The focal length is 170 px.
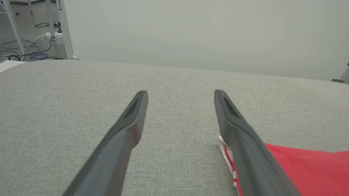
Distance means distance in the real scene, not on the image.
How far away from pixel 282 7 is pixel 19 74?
31.08 inches

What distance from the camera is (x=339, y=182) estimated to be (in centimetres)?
19.4

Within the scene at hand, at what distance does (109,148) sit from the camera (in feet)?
0.22

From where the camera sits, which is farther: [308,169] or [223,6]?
[223,6]

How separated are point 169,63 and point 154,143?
50.3 centimetres

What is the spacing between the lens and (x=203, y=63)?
694 millimetres

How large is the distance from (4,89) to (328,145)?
58.5 centimetres

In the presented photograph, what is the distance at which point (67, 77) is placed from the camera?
351mm

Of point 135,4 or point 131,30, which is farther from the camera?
point 131,30

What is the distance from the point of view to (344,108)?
1.252ft

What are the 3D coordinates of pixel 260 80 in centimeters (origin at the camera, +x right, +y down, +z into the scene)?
(23.4, -4.7, 45.1)

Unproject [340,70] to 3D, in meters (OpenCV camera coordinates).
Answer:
(0.725, -0.121, 0.696)

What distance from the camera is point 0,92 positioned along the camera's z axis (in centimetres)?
29.5

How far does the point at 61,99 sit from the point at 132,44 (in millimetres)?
420

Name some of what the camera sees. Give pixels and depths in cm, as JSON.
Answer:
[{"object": "garment", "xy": [326, 179], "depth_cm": 19.8}]

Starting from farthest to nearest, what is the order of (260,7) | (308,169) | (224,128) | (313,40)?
(313,40) > (260,7) > (308,169) > (224,128)

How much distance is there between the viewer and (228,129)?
0.268 feet

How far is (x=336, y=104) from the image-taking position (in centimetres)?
39.4
